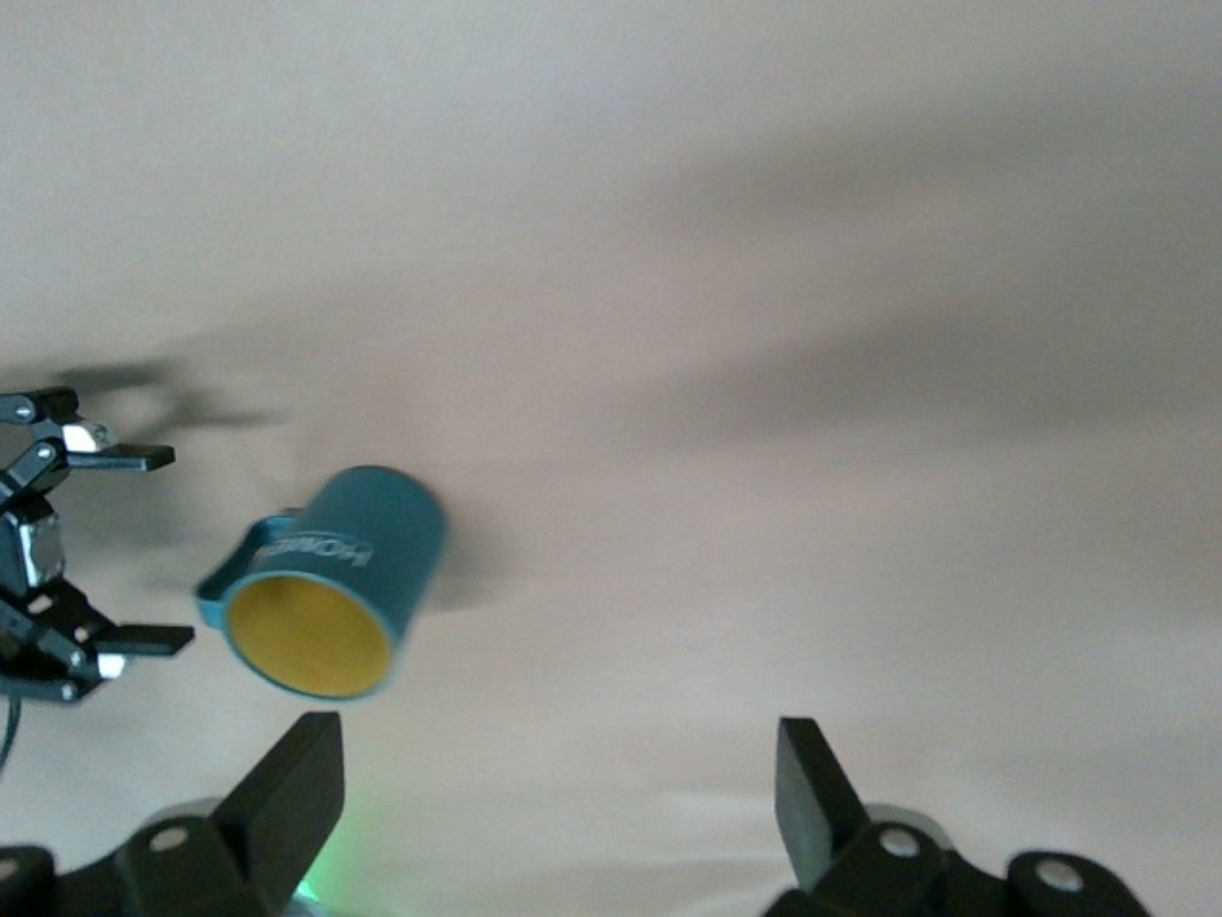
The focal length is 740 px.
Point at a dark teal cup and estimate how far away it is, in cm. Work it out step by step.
Position in the image: (291, 619)
Opposite edges: (255, 672), (426, 489)
Size in the image = √((426 − 255)² + (672 − 489)²) = 250 px
Real size ≈ 11.8 cm
Distance from the camera = focal length × real size / size in the image = 740 × 11.8 / 250 = 34.9 cm
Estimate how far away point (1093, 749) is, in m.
0.452
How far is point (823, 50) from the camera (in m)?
0.277
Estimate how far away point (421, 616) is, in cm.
44.0
